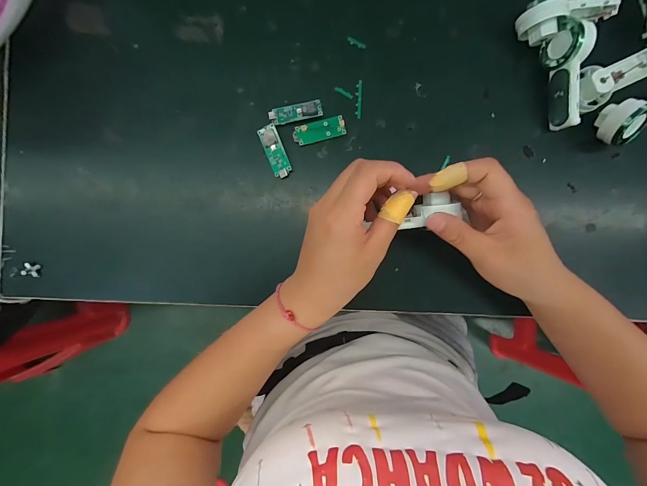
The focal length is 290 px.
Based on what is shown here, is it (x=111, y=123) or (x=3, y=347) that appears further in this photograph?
(x=3, y=347)

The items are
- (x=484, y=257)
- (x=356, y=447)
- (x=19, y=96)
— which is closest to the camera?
(x=356, y=447)

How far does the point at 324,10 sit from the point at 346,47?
0.04 metres

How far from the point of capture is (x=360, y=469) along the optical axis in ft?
0.51

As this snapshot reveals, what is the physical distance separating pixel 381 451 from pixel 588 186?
0.31m

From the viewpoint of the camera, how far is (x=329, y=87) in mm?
289

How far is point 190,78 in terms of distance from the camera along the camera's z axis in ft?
0.93

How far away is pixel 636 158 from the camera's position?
29.5 centimetres

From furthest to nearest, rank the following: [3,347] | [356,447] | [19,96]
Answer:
1. [3,347]
2. [19,96]
3. [356,447]

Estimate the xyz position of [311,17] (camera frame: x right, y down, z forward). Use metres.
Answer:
(-0.012, -0.221, 0.287)

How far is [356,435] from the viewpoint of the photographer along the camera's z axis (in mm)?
174

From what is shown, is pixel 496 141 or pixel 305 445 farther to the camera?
pixel 496 141

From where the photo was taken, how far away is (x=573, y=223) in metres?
0.29

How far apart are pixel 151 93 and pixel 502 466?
393 millimetres

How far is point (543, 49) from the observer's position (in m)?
0.28

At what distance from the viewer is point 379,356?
1.066 feet

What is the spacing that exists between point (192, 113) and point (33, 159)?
15.5 centimetres

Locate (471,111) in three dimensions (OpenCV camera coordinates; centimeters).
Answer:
(14.8, -13.2, 29.3)

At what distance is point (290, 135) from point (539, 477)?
0.989 feet

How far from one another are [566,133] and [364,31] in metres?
0.22

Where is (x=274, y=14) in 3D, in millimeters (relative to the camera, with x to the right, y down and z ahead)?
(-48, -222, 284)

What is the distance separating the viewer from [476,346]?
3.492ft

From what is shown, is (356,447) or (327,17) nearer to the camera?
(356,447)
